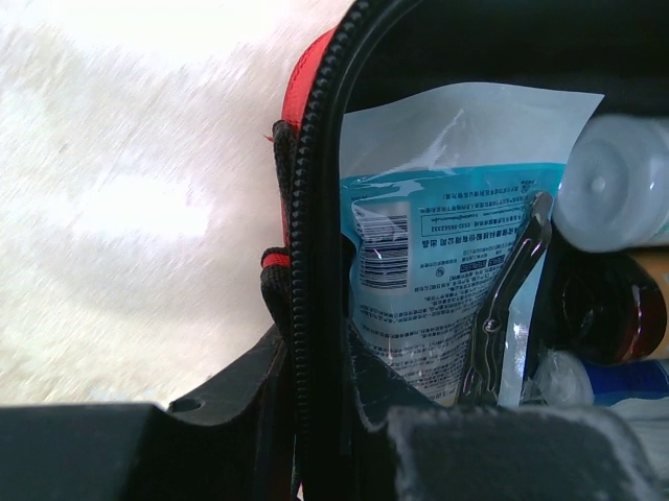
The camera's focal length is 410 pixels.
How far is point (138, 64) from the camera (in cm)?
13.1
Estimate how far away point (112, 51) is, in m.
0.13
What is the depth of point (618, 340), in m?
0.15
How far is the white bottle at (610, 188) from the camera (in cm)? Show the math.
Physical size: about 5.0 cm
Endpoints: (610, 115), (610, 251)
Apparent size = 251 - 115 = 136 px
Distance = focal length * physical size / apparent size = 410 * 5.0 / 136 = 15.1 cm
